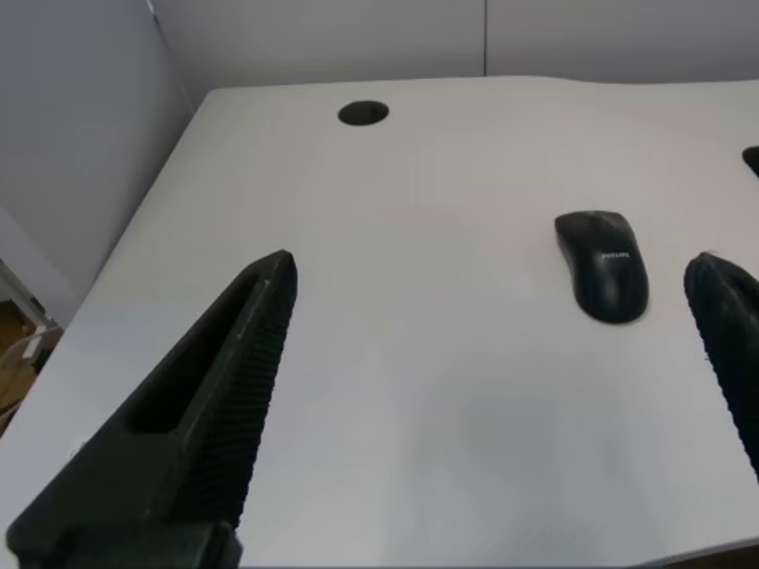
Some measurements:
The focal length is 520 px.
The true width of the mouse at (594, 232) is 51 mm.
